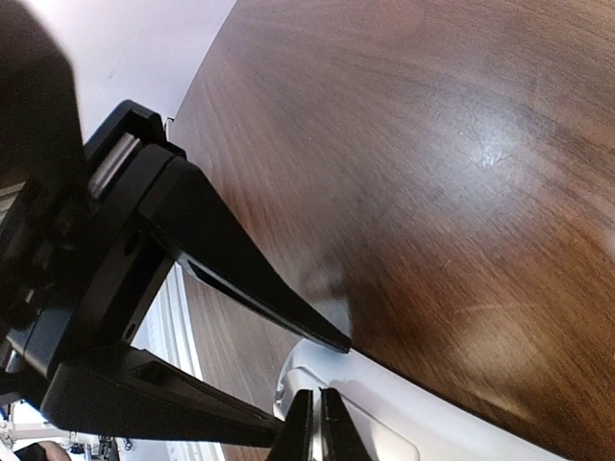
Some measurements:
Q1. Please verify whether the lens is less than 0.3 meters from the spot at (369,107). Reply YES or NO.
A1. YES

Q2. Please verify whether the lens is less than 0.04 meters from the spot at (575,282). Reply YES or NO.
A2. NO

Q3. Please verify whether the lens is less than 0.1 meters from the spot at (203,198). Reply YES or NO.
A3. YES

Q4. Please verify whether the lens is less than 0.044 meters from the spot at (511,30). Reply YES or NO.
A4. NO

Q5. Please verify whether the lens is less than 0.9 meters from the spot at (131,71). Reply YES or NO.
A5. YES

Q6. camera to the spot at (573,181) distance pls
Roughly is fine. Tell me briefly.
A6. The z-distance from the camera to the spot at (573,181) is 7 centimeters.

